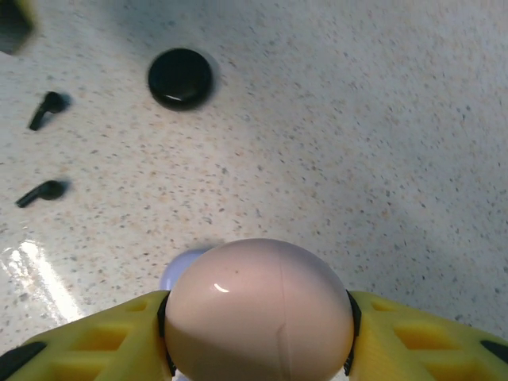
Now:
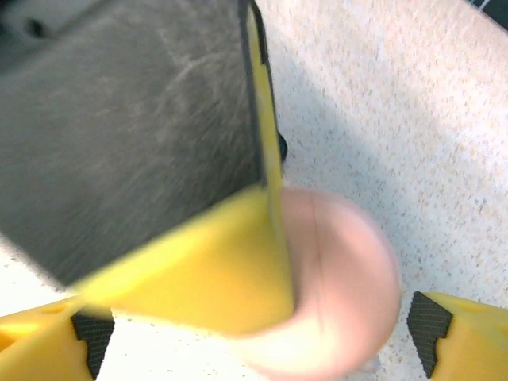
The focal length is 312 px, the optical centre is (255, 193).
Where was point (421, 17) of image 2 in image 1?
out of view
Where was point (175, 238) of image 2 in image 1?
out of view
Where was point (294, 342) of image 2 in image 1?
out of view
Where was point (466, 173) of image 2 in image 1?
[446, 74]
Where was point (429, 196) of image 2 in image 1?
[399, 111]
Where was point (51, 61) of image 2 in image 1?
out of view
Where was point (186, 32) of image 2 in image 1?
out of view
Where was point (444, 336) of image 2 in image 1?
on the gripper
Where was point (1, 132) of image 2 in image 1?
out of view
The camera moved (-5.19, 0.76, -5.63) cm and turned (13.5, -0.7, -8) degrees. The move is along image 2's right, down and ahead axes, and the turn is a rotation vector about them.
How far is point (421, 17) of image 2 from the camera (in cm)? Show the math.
Match in image 1: out of view, so can't triangulate
Depth by eye ≈ 44.7 cm
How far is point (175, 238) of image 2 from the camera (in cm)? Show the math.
Match in image 1: out of view, so can't triangulate
Depth by eye ≈ 4.1 cm
